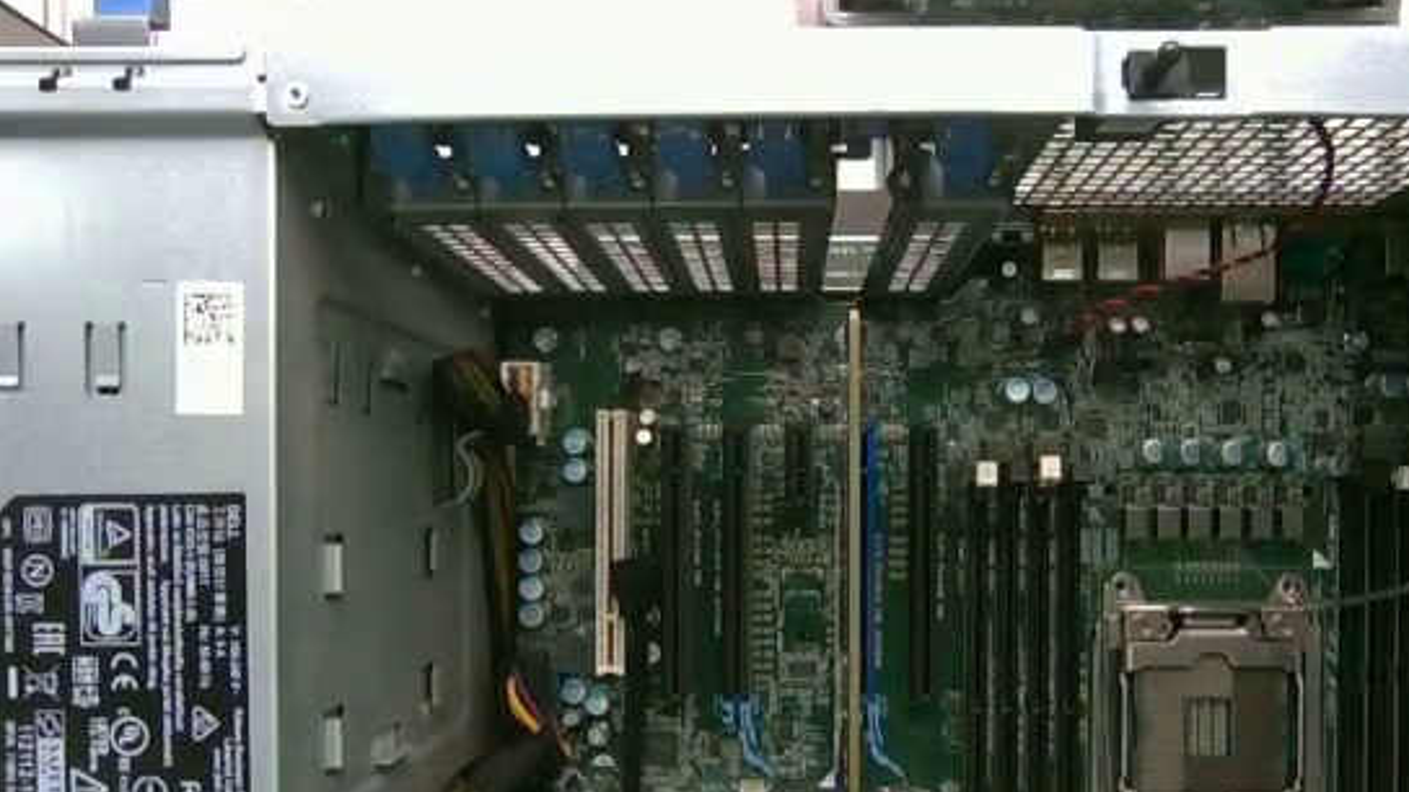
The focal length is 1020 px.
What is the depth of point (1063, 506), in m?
0.336
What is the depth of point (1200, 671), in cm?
33.5
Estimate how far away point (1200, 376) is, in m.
0.339
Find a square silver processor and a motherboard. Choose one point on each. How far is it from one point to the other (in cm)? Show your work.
Square silver processor: pixel (1213, 726), depth ~ 33.6 cm
Motherboard: pixel (1086, 562), depth ~ 33.9 cm
Gap across the image ~ 6.8 cm
Depth gap = 33.9 - 33.6 = 0.3 cm
Straight-line distance = sqrt(gap across the image**2 + depth gap**2) = sqrt(6.8**2 + 0.3**2) = 6.8 cm
